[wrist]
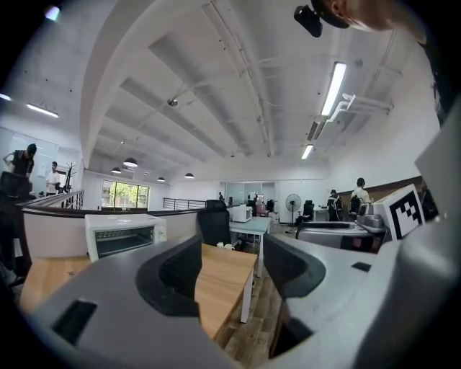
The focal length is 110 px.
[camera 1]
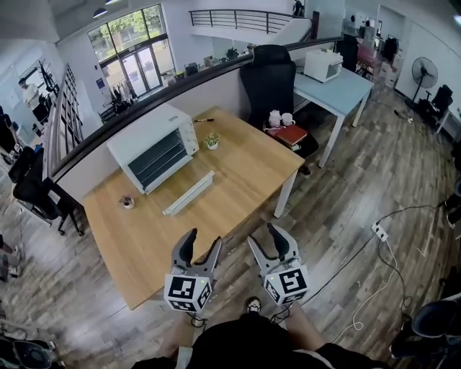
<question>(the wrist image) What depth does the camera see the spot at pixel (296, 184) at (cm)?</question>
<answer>roughly 477 cm</answer>
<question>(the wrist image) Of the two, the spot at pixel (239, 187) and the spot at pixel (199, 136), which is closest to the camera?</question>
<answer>the spot at pixel (199, 136)</answer>
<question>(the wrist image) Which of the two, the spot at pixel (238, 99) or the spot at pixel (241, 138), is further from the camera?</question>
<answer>the spot at pixel (241, 138)</answer>
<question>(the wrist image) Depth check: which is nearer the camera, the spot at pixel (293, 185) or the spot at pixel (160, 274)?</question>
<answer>the spot at pixel (160, 274)</answer>
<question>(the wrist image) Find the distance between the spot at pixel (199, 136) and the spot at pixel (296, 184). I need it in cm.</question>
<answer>roughly 484 cm</answer>
